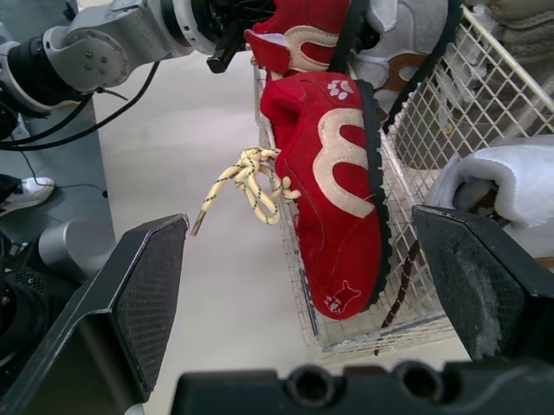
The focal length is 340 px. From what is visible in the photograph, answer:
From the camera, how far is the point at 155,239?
3.04 inches

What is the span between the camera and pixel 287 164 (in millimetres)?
186

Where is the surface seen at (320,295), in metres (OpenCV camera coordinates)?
(0.026, 0.052, 0.189)

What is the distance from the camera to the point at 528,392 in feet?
0.14

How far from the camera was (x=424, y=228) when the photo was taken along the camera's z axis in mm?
98

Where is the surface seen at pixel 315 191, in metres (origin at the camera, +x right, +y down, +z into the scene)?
(0.022, -0.007, 0.181)

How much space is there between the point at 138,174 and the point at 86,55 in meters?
0.12

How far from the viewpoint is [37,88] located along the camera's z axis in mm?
302

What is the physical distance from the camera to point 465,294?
0.08 metres

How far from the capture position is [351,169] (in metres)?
0.18

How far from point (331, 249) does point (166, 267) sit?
117mm

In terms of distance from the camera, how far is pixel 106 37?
0.890ft

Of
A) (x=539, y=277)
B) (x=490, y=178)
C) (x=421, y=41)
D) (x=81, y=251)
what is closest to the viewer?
(x=539, y=277)

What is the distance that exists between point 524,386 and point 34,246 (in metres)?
0.45

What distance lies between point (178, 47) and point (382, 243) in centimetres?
23.1

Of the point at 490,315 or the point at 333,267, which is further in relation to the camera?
the point at 333,267

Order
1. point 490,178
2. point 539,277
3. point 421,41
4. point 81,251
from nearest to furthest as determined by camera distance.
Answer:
point 539,277, point 490,178, point 421,41, point 81,251

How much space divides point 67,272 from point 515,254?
442 millimetres

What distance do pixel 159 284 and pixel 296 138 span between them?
128mm

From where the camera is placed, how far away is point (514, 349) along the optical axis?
62 mm

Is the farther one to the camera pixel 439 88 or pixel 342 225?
pixel 439 88

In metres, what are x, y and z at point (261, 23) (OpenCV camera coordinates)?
(-0.008, -0.117, 0.218)
